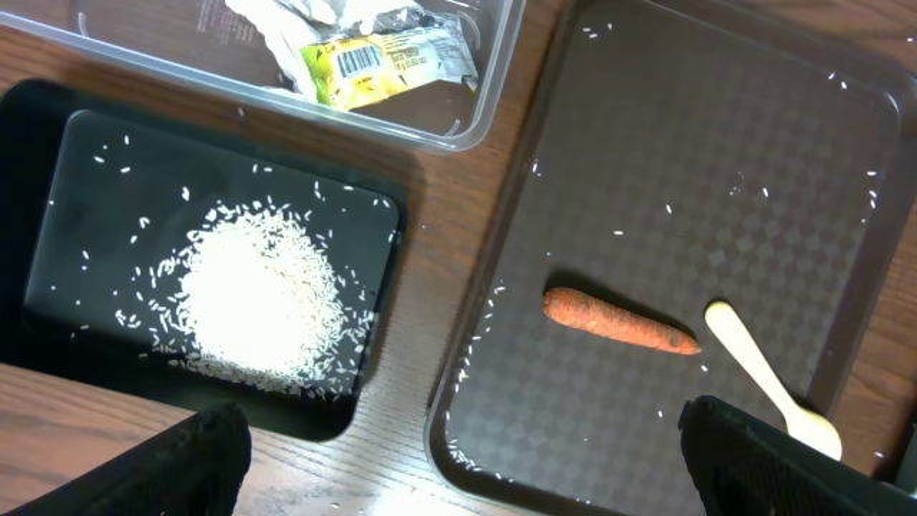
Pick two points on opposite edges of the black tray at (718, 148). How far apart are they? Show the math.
True size ≈ 30.5 cm
Edge pixels: (498, 213), (860, 337)
Size in the image = sqrt((860 - 498)^2 + (337 - 213)^2) = 383 px
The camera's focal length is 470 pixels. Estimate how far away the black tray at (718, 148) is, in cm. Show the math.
Distance from the camera = focal length * true size / size in the image = 470 * 30.5 / 383 = 37.4 cm
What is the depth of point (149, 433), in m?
0.35
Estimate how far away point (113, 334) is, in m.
0.34
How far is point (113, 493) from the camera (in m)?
0.06
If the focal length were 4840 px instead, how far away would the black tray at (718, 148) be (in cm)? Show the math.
Distance from the camera = focal length * true size / size in the image = 4840 * 30.5 / 383 = 385.4 cm
